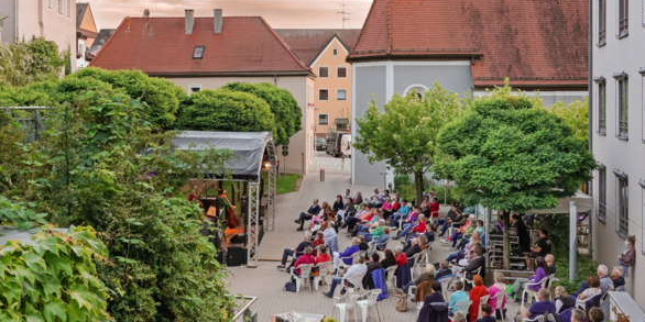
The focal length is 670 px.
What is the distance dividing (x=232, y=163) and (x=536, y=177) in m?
8.36

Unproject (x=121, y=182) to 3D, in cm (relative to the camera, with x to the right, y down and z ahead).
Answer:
(-210, 23, 698)

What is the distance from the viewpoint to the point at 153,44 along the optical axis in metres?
50.3

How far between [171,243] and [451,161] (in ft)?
36.2

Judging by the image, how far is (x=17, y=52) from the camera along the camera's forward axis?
28.8 m

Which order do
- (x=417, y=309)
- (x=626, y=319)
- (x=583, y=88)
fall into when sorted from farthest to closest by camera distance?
(x=583, y=88), (x=417, y=309), (x=626, y=319)

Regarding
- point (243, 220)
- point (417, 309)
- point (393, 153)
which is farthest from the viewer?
point (393, 153)

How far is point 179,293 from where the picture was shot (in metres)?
6.79

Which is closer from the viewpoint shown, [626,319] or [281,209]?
[626,319]

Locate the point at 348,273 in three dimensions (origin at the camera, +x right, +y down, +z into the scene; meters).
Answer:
(0.59, 2.54, 15.16)

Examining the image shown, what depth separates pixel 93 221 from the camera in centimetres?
648

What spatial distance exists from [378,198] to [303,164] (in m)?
19.9

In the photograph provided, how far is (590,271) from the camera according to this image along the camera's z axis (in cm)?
1639

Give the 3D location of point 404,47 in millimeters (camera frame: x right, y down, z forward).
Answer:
(4766, -6590, 38928)

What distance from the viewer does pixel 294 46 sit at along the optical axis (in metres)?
79.6

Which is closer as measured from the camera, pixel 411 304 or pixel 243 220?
pixel 411 304

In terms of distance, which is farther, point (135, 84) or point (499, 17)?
point (499, 17)

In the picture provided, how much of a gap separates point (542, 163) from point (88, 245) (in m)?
12.9

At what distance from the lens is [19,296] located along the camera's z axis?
12.0 feet

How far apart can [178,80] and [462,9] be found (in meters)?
21.3

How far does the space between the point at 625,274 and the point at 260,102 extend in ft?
60.7

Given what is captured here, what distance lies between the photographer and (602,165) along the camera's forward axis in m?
19.0

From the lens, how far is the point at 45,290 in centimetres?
389
